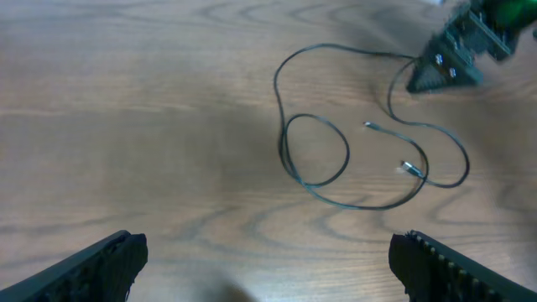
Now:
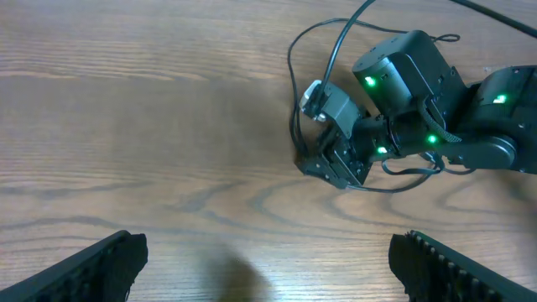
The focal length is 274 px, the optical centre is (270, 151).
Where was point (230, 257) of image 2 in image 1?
[225, 285]
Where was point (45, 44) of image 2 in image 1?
[38, 82]
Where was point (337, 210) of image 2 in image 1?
[330, 230]
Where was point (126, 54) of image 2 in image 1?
[117, 88]
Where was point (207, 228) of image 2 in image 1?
[201, 256]
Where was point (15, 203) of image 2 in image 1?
[5, 242]
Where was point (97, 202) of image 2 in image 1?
[90, 236]
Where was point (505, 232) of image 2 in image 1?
[497, 243]
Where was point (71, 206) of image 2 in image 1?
[63, 242]
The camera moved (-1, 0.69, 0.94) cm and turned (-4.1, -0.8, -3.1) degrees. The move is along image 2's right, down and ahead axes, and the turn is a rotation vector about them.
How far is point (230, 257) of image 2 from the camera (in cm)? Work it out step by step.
In image 1: (225, 285)
Lens distortion: small
Corrected for the turn = (225, 285) rotated by (4.1, 0.8, 3.1) degrees = (224, 259)
Parallax in x = 224 - 230 = -6 px, too small to triangulate
Depth by eye: about 38.1 cm
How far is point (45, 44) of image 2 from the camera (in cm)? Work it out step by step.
In image 1: (38, 82)
Lens distortion: small
Corrected for the turn = (38, 82) rotated by (4.1, 0.8, 3.1) degrees = (44, 49)
Parallax in y = 49 - 44 = 5 px, too small to triangulate
Depth by eye: about 46.6 cm
